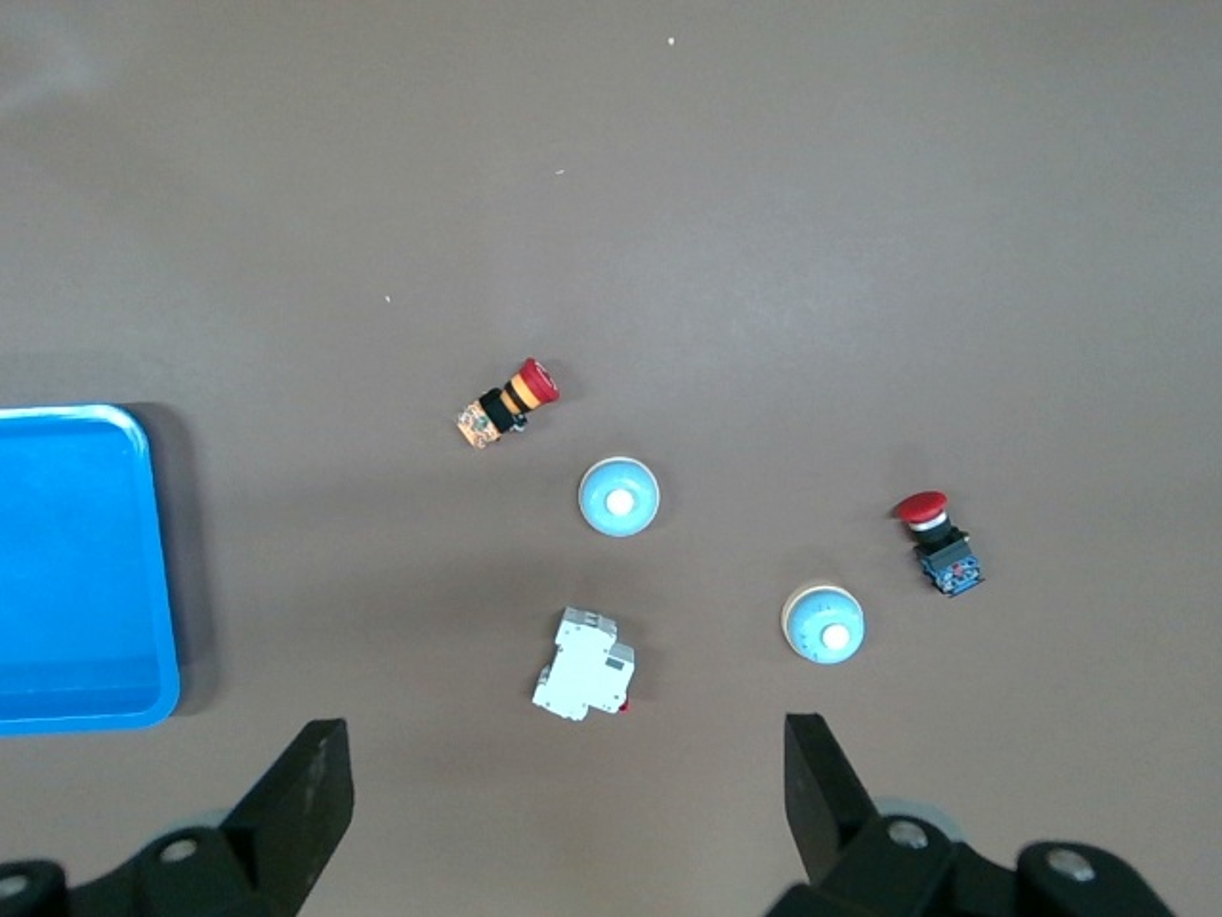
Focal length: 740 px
Input: Please report the distance between the lens and the blue tray. (in centimeters) No need to be exact.
Output: about 62cm
Input: Estimate how far the blue tray near [86, 631] lies from the white circuit breaker near [592, 669] in the physical scene. (in centimeters) No need to be exact.
Output: about 43cm
Input: Does the white circuit breaker stretch wider than 10cm?
Output: no
